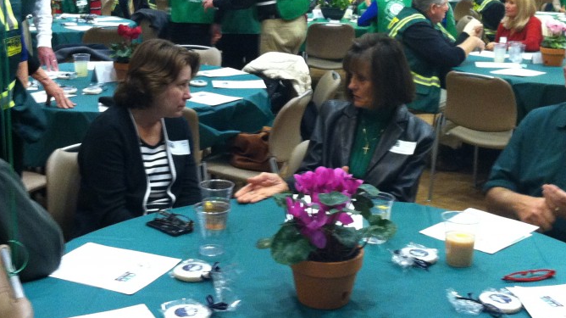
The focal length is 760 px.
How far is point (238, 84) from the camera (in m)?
4.430
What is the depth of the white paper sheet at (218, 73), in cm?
487.5
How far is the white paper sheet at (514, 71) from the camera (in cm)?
522.3
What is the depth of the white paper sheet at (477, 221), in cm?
222.5
